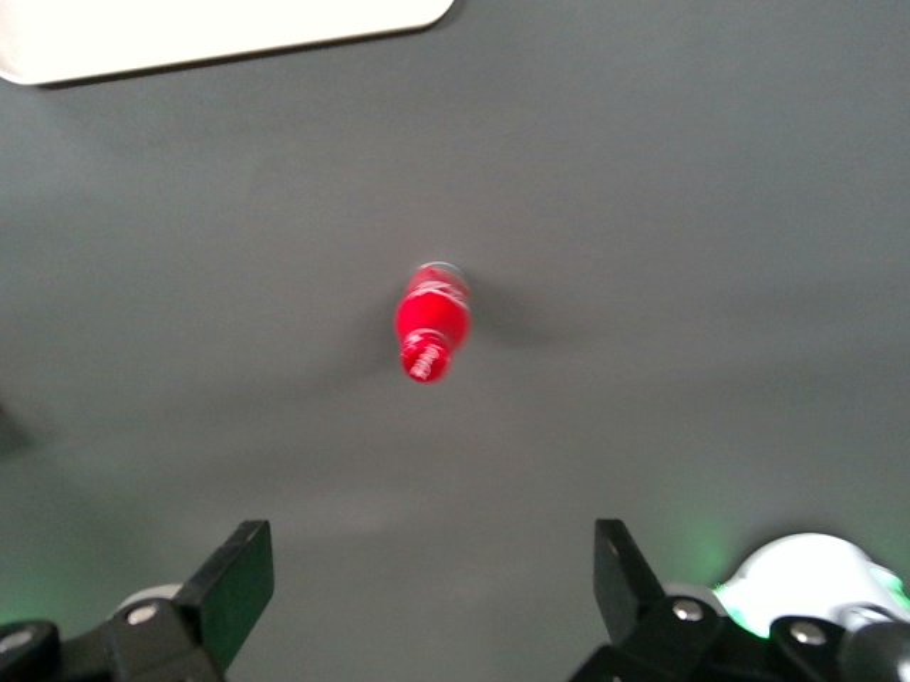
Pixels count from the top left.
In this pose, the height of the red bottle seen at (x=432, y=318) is 176 mm.
